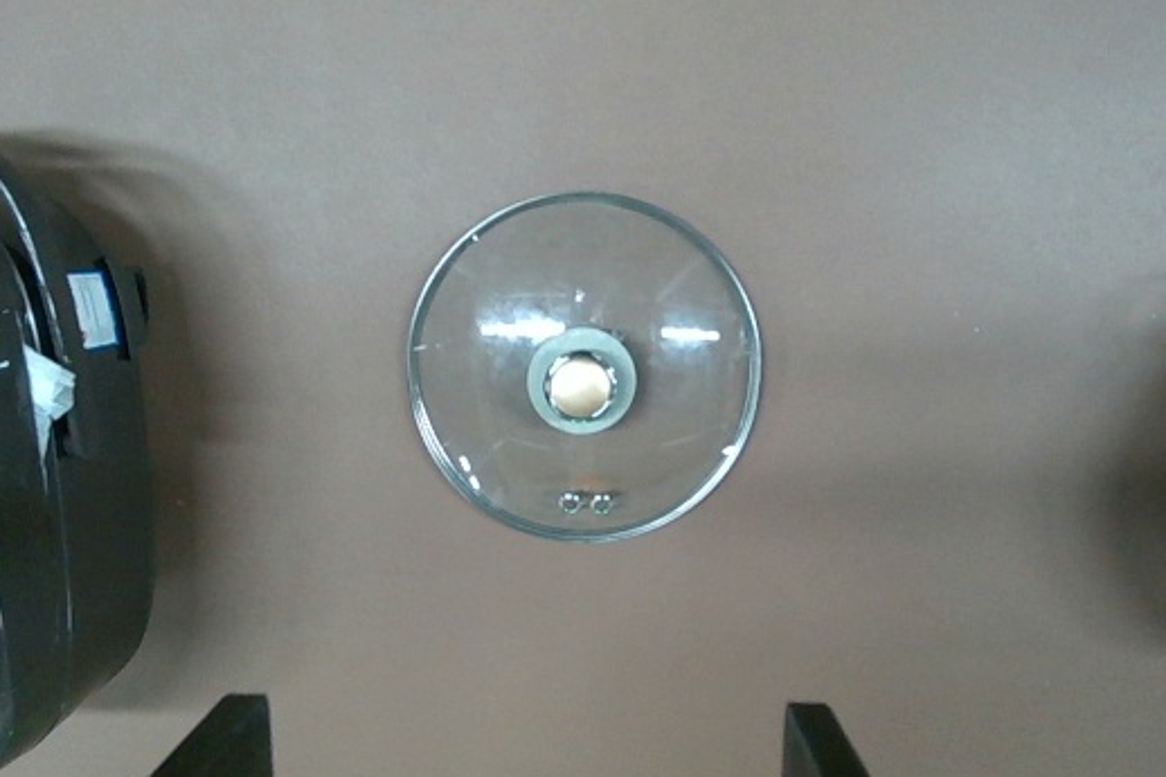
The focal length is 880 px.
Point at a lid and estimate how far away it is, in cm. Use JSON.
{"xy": [584, 352], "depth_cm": 55.0}
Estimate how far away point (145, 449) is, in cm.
57.0
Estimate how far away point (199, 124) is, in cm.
57.9
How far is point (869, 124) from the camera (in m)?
0.565
